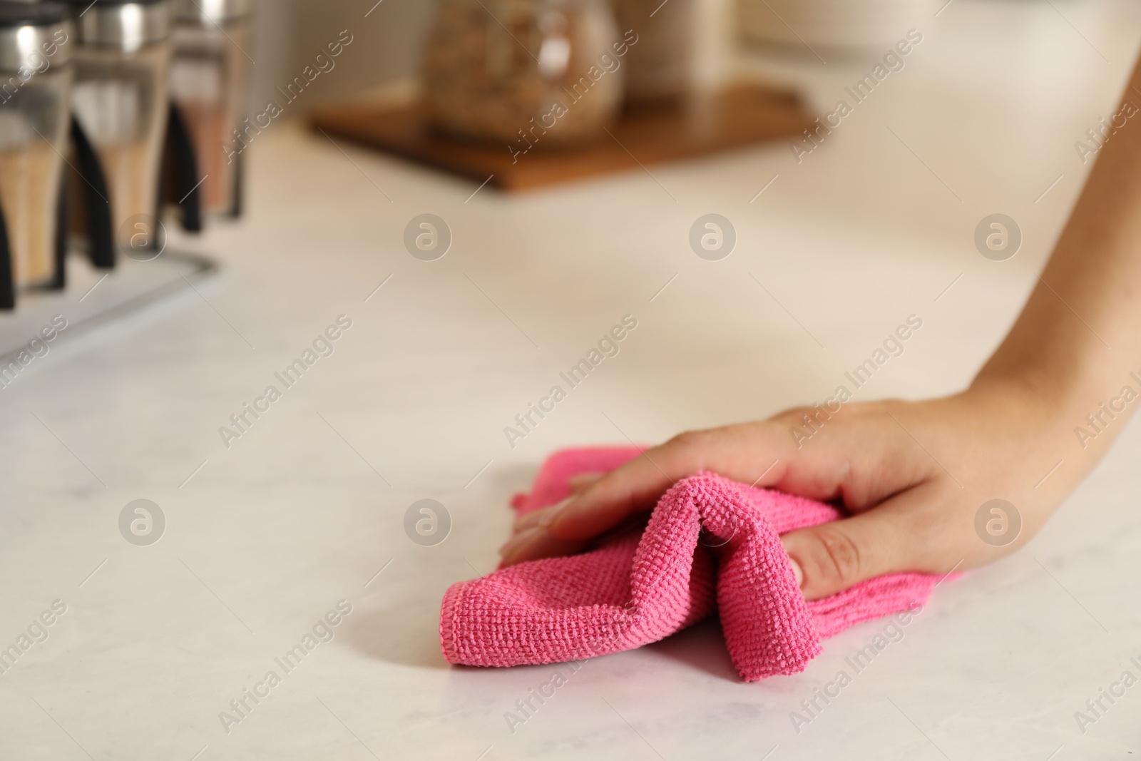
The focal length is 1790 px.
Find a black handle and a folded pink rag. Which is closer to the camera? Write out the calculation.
Black handle: at (95, 200), depth ≈ 71.8 cm
Folded pink rag: at (665, 581), depth ≈ 55.5 cm
Compare the depths: 55.5 < 71.8
Answer: folded pink rag
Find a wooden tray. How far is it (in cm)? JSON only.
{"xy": [590, 160], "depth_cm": 102.1}
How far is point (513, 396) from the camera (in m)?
0.734
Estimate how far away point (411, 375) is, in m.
0.751
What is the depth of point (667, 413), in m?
0.724
